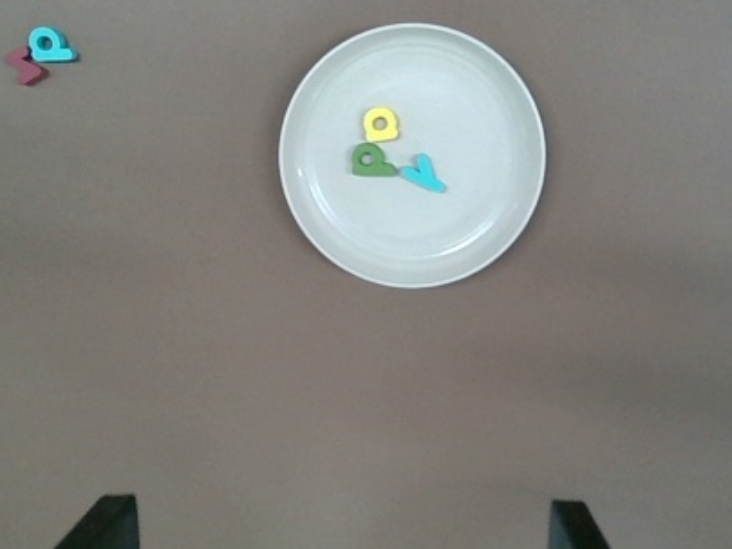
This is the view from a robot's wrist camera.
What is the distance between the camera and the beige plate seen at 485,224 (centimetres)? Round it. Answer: Looks like 55 cm.
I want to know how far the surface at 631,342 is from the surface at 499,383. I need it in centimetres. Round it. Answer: Straight line: 12 cm.
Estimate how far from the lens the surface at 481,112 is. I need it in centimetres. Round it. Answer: Around 52 cm.
